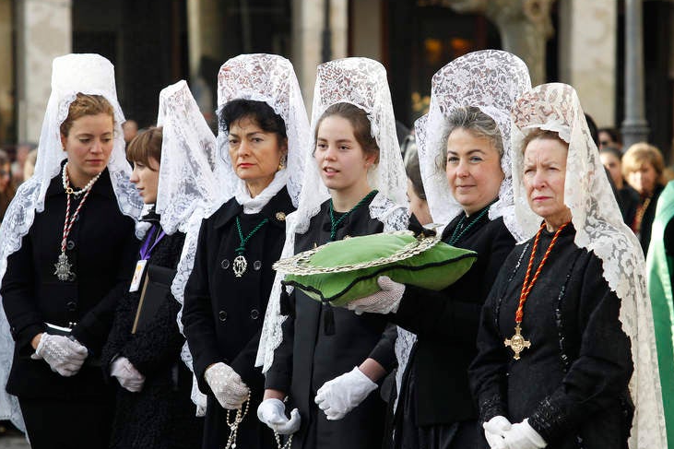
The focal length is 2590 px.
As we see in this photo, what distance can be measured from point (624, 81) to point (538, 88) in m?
32.9

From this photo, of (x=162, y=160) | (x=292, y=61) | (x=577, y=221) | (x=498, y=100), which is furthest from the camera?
(x=292, y=61)

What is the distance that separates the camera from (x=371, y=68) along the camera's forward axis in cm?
974

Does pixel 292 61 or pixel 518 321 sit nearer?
pixel 518 321

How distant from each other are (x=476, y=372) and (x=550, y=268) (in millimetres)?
478

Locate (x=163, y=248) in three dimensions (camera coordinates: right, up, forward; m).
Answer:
(-0.77, -0.11, 11.57)

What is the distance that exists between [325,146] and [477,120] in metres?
0.77

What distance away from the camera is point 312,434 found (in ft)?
30.5

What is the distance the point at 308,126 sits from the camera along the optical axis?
10728 millimetres

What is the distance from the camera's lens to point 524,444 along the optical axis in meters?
7.46

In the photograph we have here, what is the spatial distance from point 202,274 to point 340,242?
2270 mm

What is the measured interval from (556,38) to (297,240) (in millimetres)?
31671

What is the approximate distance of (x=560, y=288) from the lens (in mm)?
7704

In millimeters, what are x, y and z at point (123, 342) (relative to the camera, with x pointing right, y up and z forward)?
(-932, -514, 11293)

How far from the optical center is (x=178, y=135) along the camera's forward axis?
460 inches

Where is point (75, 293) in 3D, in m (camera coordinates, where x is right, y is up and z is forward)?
(-1.21, -0.32, 12.01)

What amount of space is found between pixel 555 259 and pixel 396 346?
1324 millimetres

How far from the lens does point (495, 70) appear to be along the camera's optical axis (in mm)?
9331

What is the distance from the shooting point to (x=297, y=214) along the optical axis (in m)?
9.97

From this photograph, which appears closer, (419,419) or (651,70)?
(419,419)

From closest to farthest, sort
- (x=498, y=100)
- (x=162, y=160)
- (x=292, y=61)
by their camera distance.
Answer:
(x=498, y=100) → (x=162, y=160) → (x=292, y=61)

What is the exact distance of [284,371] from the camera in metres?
9.60

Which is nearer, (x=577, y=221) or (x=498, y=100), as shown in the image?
(x=577, y=221)
